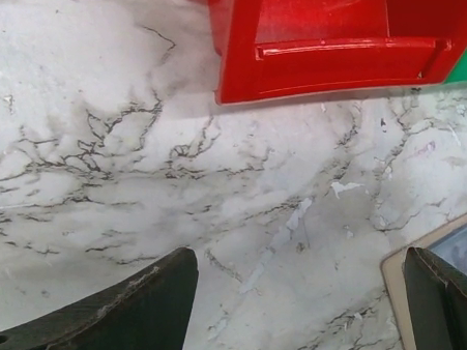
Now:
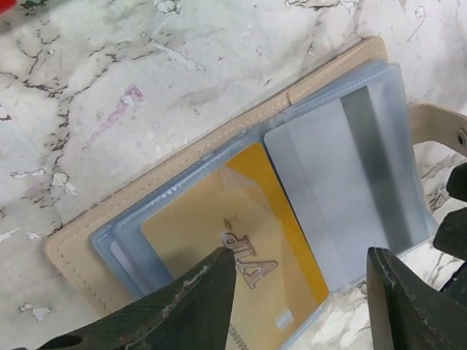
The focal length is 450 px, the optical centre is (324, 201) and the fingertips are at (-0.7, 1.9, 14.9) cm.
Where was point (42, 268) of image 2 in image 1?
[362, 211]
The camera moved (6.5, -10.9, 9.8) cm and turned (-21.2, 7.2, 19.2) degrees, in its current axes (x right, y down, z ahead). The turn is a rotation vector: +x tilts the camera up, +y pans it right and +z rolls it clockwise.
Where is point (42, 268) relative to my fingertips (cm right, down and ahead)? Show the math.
In image 1: (362, 211)
Lens distortion: small
With the camera's turn undone = (362, 211) rotated by (21.2, -7.2, -19.2) degrees = (278, 37)
Parallax in x = 278 - 42 = 236 px
Pixels from centre = 278 - 324 = -46 px
Depth = (focal length * move right - pixels from centre * move ahead) / parallax = (450 * 6.5 - (-46) * 9.8) / 236 = (2925 - (-450.8)) / 236 = 3375.8 / 236 = 14.3 cm
Right of the camera: about -9.1 cm
Down from the camera: about 2.2 cm
Offset = (right, down, depth) - fingertips = (-9.1, 2.2, 14.3) - (-0.7, 1.9, 14.9) = (-8.4, 0.3, -0.6) cm
Between the fingers? no
